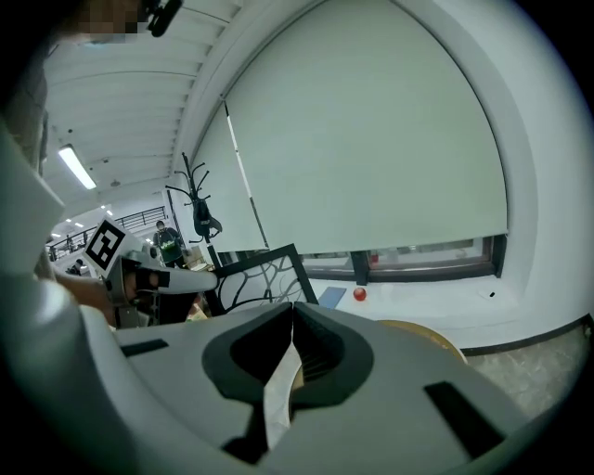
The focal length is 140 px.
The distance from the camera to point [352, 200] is 741 mm.
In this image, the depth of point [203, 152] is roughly 1648 mm.
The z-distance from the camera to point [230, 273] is 188 mm.
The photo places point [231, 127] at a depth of 1149 mm.
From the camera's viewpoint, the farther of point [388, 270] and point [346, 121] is point [388, 270].
